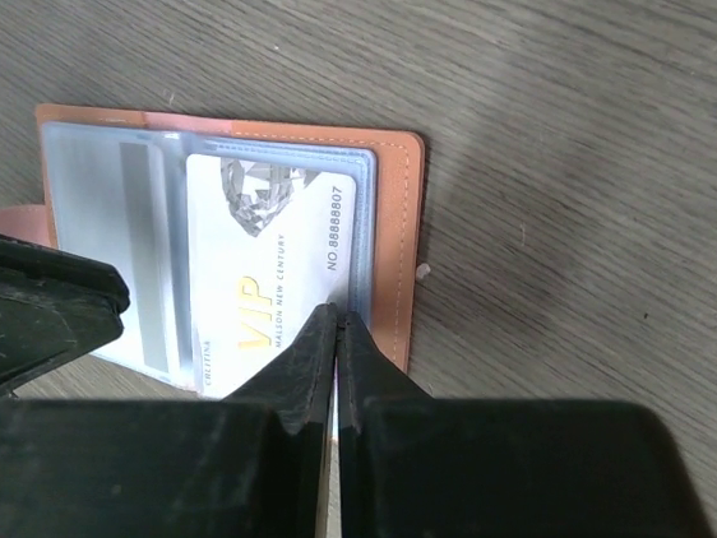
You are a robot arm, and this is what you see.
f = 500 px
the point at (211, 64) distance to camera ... 6 inches
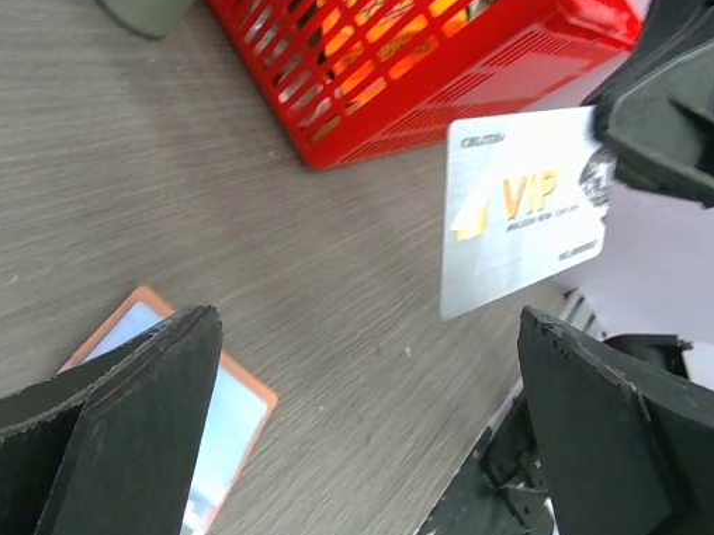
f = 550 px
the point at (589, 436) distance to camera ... 4 inches
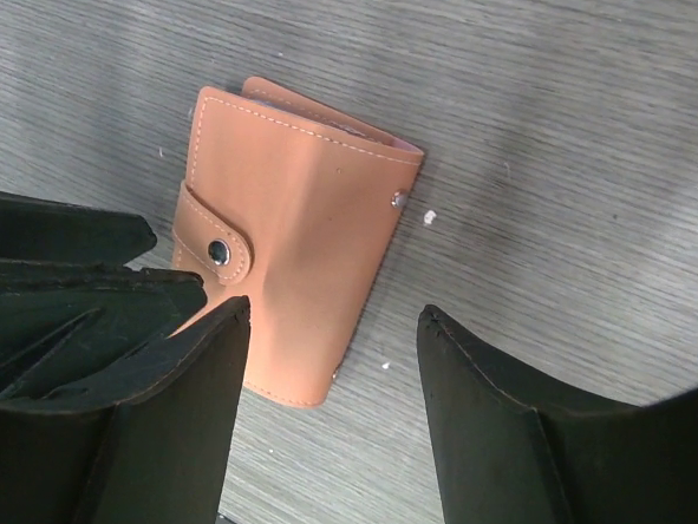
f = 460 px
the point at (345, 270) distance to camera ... 6 inches
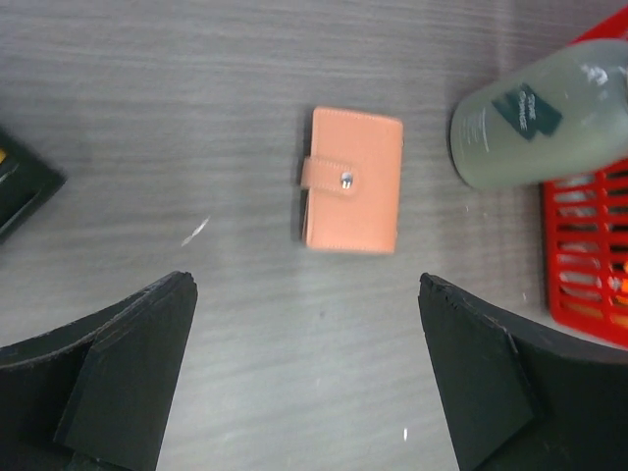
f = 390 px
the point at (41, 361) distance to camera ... 3 inches
